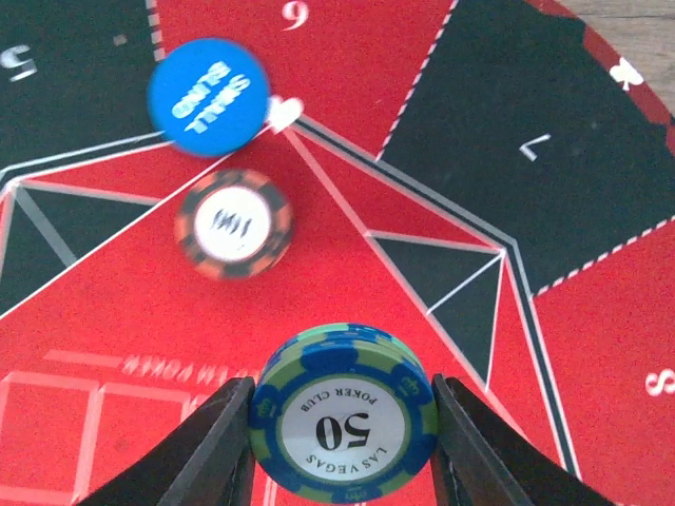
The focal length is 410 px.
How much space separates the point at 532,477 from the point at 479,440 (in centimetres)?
1.2

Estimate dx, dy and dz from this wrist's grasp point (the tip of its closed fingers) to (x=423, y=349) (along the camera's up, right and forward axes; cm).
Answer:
(-0.6, 3.5, 7.6)

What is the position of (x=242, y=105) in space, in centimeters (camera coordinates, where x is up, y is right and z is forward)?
(6.0, -3.8, 16.8)

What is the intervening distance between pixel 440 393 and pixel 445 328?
88 millimetres

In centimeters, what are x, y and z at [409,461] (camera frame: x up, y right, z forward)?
(-4.5, 1.6, 8.8)

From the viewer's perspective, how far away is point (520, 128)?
17.7 centimetres

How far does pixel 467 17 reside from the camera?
17.8 cm

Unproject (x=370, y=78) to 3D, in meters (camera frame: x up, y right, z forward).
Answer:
(0.074, 0.015, 0.175)

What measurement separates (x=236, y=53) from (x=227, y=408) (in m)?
0.146

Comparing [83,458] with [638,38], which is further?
[638,38]

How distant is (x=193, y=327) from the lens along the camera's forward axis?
0.548 feet

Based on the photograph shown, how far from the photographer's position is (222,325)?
0.168 m

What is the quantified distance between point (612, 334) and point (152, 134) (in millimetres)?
213

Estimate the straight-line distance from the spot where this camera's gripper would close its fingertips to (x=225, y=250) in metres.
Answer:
0.076

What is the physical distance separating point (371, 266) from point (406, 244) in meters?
0.017

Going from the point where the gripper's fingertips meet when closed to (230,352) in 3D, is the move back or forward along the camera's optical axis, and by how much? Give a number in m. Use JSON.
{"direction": "forward", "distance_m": 0.072}

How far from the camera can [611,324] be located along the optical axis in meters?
0.176

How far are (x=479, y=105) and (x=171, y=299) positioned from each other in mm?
154

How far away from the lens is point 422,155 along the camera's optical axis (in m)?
0.175

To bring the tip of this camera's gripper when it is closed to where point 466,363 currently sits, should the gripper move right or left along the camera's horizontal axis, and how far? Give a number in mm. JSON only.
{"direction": "right", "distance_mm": 53}

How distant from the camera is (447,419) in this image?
8.1cm

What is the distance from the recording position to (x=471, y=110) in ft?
0.579

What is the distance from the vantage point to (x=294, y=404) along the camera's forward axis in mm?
85
